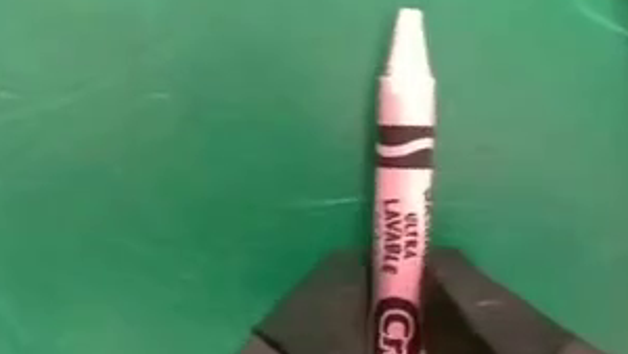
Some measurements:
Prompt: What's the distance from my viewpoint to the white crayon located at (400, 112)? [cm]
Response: 10 cm.

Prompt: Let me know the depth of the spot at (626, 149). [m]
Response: 0.11 m.

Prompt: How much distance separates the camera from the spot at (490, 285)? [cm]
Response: 9 cm.

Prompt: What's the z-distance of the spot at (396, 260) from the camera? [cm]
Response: 10 cm.

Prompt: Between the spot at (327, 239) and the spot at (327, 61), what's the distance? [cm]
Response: 3 cm.

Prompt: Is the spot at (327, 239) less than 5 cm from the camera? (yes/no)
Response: No.

